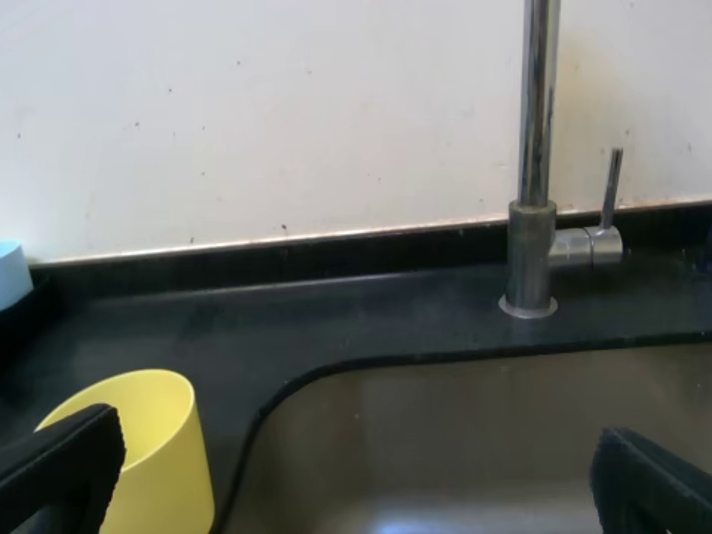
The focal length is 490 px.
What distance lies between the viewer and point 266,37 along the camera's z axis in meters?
0.429

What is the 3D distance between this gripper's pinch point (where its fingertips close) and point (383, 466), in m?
0.335

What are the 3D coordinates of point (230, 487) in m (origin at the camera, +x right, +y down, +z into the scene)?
(-0.074, 0.131, 0.285)

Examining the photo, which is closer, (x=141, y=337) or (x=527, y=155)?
(x=527, y=155)

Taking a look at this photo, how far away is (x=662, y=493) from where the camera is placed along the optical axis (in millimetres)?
77

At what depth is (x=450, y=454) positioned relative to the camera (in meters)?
0.400

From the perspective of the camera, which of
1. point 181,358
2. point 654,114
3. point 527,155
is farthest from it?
point 654,114

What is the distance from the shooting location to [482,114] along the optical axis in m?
0.453

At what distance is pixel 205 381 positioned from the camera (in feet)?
1.237

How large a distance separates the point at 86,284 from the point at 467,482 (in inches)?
16.90

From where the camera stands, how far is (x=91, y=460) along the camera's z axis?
85mm

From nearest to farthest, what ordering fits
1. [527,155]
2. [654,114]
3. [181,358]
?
[527,155] → [181,358] → [654,114]

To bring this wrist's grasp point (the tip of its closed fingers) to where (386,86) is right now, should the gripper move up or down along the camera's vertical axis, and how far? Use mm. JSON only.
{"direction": "up", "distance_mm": 200}

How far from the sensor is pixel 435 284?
472mm

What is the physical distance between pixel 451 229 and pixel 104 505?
42.4 centimetres

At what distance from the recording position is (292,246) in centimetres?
49.4

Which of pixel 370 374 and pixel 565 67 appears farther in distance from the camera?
pixel 565 67

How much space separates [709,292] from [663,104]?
0.178m

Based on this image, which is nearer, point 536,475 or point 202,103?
point 536,475

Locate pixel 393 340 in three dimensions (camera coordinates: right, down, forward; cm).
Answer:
(3.1, 6.0, 39.8)

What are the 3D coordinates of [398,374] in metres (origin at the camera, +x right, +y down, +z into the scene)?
(0.033, 0.084, 0.380)

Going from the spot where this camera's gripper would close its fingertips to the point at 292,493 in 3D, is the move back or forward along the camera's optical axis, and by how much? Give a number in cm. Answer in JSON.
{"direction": "forward", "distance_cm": 25.7}

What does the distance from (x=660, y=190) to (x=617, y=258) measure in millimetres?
149

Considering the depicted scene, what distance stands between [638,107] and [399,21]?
236 millimetres

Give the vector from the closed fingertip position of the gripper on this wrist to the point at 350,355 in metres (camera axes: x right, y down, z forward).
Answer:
(-0.005, 0.035, 0.291)

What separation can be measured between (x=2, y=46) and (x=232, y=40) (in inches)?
8.19

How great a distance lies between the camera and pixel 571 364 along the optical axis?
14.70 inches
